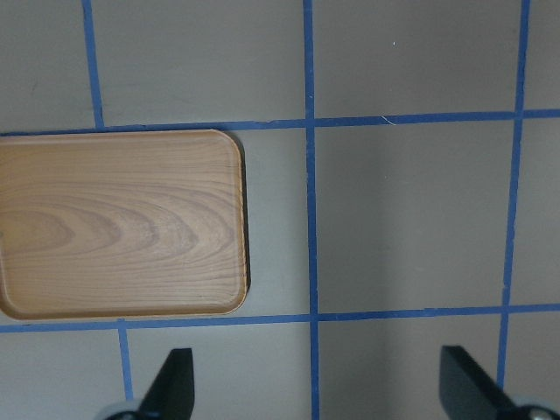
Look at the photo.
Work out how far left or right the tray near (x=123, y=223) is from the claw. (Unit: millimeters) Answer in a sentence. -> The off-center distance of the tray near (x=123, y=223) from the gripper centerline is 205 millimeters to the left.
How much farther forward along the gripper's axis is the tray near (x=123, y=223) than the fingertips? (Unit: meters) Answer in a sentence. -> The approach-axis offset between the TCP and the tray near (x=123, y=223) is 0.328 meters.
